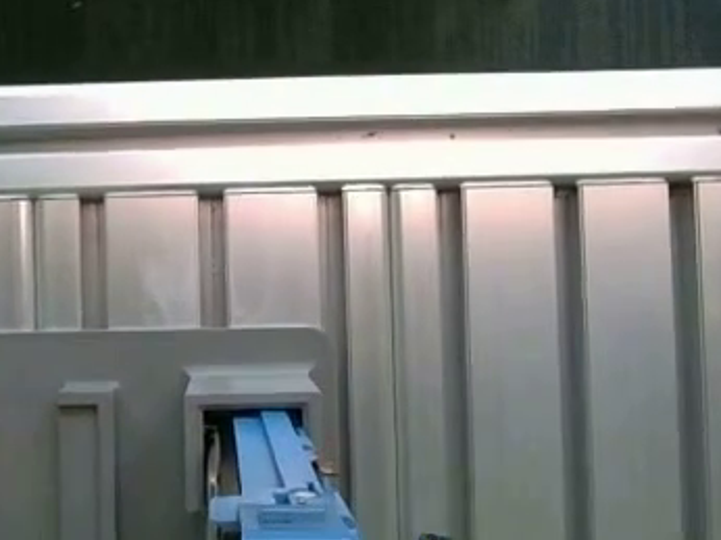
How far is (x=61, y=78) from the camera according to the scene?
103.9 cm

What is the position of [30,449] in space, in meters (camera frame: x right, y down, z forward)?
(-0.105, 0.057, 0.252)

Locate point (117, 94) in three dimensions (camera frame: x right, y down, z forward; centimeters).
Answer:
(-8.1, -5.8, 26.5)

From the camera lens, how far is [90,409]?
0.819 ft

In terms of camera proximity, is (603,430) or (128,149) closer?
(128,149)

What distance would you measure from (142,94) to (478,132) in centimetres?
11.4

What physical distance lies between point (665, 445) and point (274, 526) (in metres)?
0.20

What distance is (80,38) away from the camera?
1.04 meters

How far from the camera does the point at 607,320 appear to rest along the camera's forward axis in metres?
0.29

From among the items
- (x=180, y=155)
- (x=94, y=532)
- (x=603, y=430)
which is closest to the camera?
(x=94, y=532)

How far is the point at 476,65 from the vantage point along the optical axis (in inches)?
44.68

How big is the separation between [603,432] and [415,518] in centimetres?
6.9

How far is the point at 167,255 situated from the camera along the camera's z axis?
10.58 inches

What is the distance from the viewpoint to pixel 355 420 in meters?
0.28

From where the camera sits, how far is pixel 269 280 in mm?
274

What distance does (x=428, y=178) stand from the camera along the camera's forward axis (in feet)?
0.93

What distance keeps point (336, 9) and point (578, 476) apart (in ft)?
3.00

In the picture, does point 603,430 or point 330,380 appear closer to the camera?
point 330,380

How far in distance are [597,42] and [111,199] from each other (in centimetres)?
102.8

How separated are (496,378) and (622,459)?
0.05 meters

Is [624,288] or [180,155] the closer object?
[180,155]

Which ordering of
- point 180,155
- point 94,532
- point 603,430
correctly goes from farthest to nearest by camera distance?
1. point 603,430
2. point 180,155
3. point 94,532

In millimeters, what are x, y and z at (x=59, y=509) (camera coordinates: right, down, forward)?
(-95, 76, 252)
